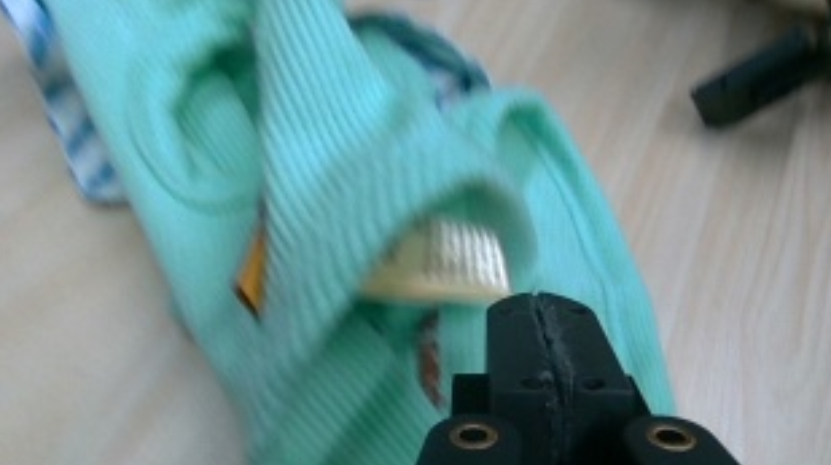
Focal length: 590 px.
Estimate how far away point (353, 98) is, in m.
0.11
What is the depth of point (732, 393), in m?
0.17
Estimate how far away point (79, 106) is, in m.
0.18
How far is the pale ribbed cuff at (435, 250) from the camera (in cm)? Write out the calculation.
Actual span ≈ 1.5 cm
Opposite edges: (435, 219), (435, 305)
Apparent span = 305 - 219 = 86 px
Distance from the camera = focal length * actual span / apparent span = 590 * 1.5 / 86 = 10.3 cm
